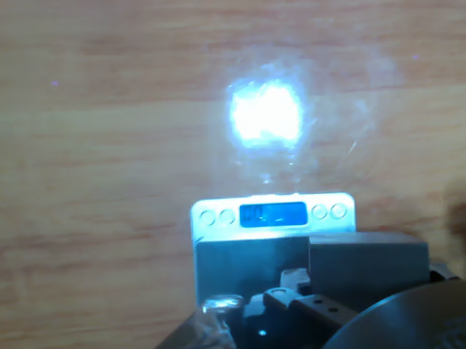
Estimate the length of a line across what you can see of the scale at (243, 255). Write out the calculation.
Actual size ≈ 5.5 cm
Edges: (271, 195), (278, 281)
Size in pixels = √((278 − 271)² + (281 − 195)²) = 86 px
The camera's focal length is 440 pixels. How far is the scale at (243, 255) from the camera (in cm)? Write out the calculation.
Depth = focal length × actual size / size in pixels = 440 × 5.5 / 86 = 28.1 cm
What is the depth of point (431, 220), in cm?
29.3
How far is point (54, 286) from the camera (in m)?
0.293
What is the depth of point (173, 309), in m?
0.294
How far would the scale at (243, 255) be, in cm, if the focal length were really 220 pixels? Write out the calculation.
Depth = focal length × actual size / size in pixels = 220 × 5.5 / 86 = 14.1 cm
